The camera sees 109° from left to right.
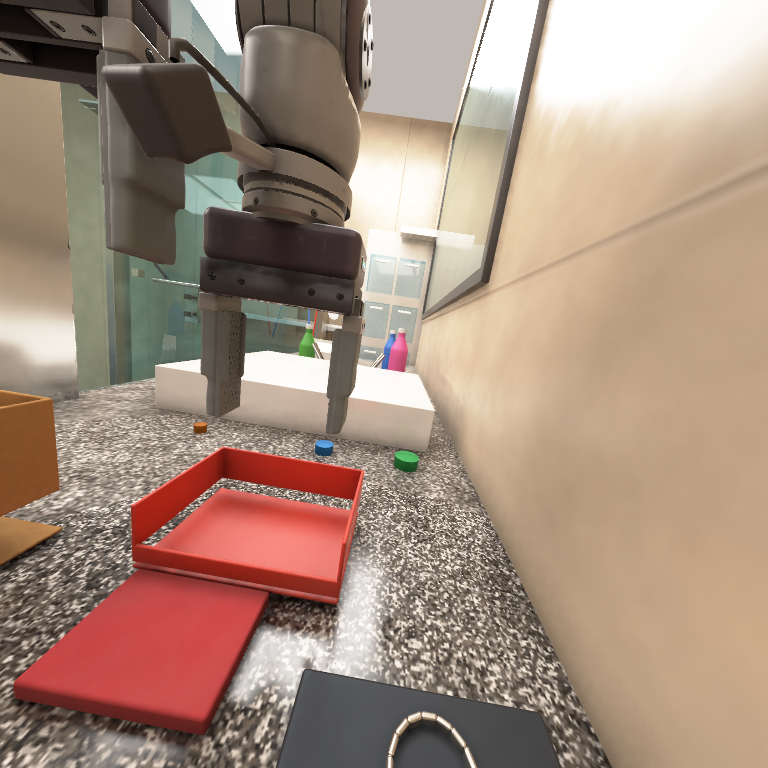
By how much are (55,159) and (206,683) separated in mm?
685

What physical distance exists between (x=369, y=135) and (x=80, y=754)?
2757 millimetres

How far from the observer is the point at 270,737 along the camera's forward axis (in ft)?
0.431

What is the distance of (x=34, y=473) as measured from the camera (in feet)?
0.642

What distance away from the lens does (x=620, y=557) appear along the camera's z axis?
0.501ft

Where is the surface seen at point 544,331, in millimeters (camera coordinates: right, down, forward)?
(160, -52, 271)

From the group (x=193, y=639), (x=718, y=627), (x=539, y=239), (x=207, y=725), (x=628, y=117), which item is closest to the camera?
(x=718, y=627)

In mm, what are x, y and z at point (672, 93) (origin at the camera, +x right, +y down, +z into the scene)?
(177, -178, 167)

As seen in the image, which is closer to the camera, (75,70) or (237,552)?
(75,70)

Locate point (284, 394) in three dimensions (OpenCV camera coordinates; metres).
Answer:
(-0.175, 0.018, 0.478)

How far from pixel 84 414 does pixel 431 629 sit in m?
0.573

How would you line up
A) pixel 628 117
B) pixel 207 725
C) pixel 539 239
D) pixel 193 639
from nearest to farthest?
pixel 207 725 < pixel 193 639 < pixel 628 117 < pixel 539 239

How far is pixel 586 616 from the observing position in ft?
0.554

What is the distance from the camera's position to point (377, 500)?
1.074 feet

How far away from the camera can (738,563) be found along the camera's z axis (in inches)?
4.11

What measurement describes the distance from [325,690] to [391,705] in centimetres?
3.5

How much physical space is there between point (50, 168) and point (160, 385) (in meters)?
0.345

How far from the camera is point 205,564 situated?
191 millimetres

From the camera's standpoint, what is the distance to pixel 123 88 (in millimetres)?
86

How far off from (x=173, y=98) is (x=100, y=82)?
6.2cm

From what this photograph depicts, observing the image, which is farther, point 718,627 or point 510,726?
point 510,726

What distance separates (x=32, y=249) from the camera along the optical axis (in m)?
0.397

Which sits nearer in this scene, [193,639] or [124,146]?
[124,146]
